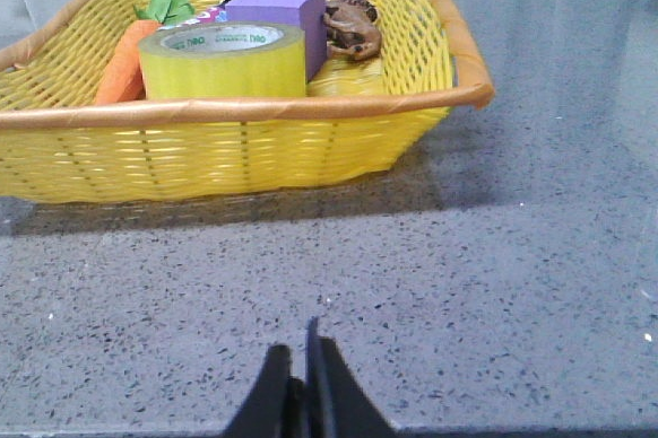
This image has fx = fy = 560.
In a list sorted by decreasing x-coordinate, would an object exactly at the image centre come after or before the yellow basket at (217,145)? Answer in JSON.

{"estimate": "before"}

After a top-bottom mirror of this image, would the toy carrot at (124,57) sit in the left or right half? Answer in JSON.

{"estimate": "left"}

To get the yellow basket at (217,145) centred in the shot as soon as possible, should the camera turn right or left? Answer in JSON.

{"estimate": "left"}

